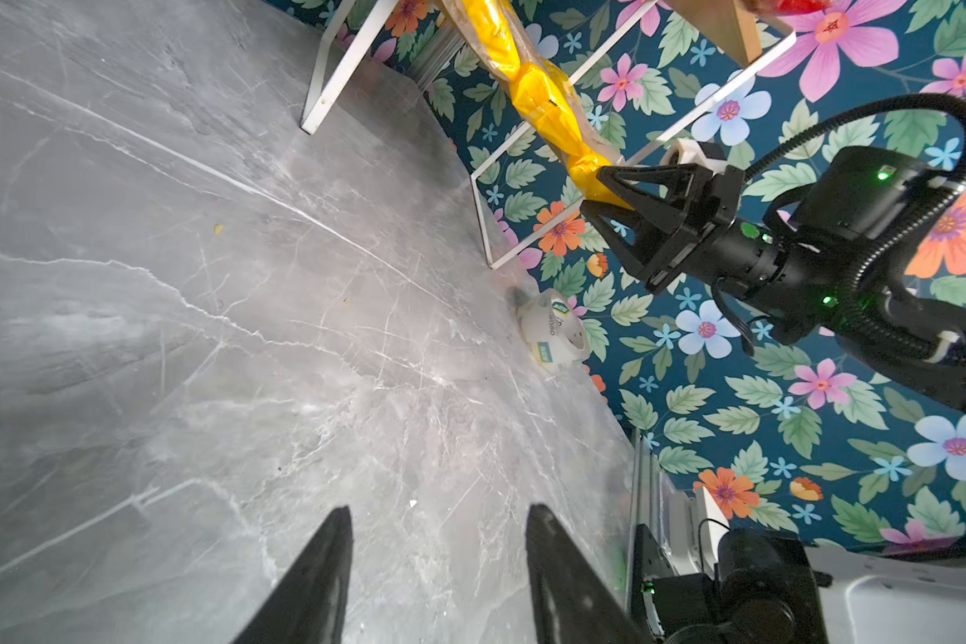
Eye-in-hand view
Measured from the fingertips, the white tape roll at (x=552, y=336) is 0.411 m away.
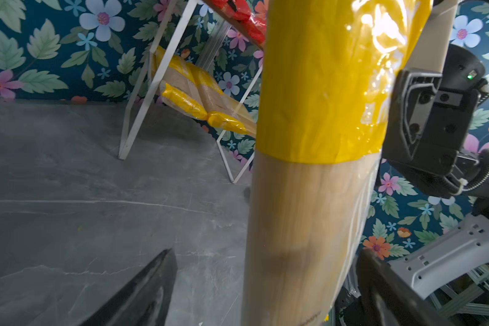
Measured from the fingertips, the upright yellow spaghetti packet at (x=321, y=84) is 0.076 m away.
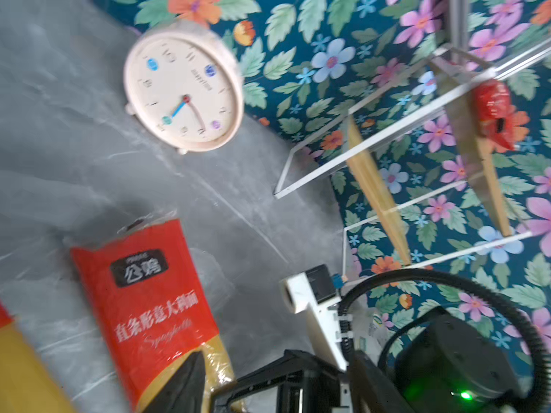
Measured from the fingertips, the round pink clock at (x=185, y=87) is 0.279 m away.
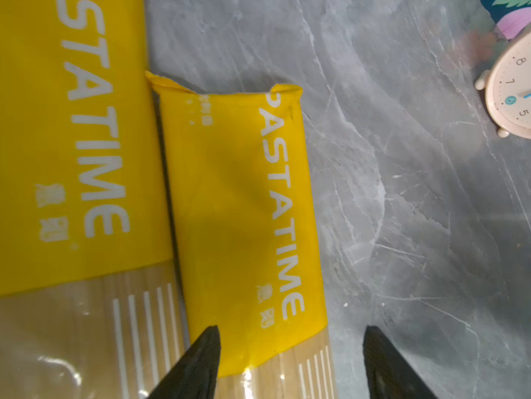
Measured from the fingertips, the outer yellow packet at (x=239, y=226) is 0.060 m away.
